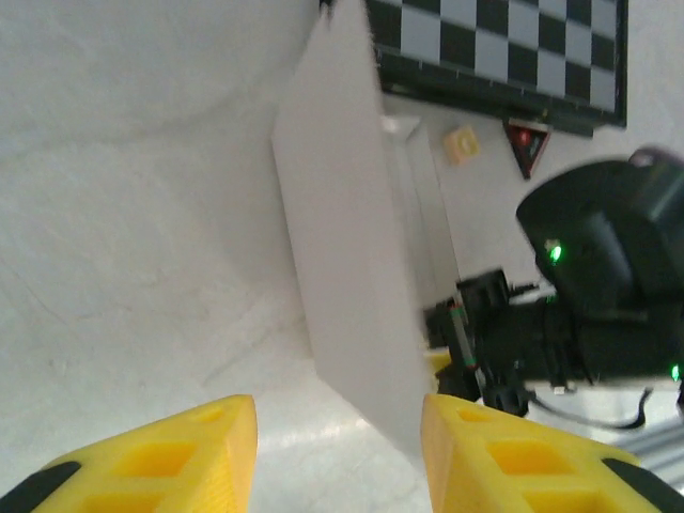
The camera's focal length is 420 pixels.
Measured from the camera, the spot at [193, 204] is thirty-two centimetres away.
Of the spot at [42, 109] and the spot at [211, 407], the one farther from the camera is the spot at [42, 109].
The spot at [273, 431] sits thirty-four centimetres from the camera.
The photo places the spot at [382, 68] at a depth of thirty-four centimetres.
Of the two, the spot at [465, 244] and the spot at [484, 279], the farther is the spot at [465, 244].
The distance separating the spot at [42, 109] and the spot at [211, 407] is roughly twenty-nine centimetres.
